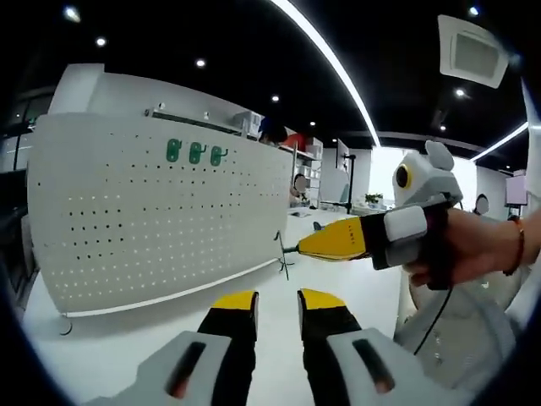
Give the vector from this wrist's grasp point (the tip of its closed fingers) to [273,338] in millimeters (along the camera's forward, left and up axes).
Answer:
(131, 0, -182)

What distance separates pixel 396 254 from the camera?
0.353 ft

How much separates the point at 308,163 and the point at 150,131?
4.82m

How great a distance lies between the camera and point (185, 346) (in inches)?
1.83

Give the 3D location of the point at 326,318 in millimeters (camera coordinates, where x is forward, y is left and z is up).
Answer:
(70, -24, -52)

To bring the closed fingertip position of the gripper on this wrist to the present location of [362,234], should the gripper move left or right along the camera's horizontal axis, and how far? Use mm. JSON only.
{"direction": "right", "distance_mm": 62}

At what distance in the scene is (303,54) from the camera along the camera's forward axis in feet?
6.25

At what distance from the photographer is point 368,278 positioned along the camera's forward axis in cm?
48.8

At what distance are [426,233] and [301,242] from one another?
0.10 metres

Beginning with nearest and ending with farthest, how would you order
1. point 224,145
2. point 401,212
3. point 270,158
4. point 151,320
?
point 401,212 → point 151,320 → point 224,145 → point 270,158

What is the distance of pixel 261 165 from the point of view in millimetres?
483

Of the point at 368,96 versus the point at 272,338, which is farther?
the point at 368,96

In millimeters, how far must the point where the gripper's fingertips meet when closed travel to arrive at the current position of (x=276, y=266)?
469

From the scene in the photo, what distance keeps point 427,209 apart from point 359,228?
0.06 metres

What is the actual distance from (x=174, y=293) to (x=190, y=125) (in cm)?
36.4

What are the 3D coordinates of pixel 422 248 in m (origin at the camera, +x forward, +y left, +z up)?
(0.105, -0.119, -0.033)

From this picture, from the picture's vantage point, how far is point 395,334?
0.23 meters

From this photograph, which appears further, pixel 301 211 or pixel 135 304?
pixel 301 211

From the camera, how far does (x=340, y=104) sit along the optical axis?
333.2cm

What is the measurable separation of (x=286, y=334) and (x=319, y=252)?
250 millimetres

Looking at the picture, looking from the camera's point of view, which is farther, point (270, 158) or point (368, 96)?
point (368, 96)

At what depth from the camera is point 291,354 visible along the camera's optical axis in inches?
8.58

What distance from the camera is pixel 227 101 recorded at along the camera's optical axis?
2.95 m

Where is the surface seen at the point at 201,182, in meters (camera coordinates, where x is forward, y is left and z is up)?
(0.351, 0.154, 0.053)

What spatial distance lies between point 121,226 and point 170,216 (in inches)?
4.11

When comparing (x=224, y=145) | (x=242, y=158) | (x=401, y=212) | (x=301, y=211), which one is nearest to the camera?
(x=401, y=212)

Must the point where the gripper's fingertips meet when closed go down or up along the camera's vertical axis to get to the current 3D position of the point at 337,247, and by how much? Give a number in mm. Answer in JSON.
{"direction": "up", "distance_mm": 23}
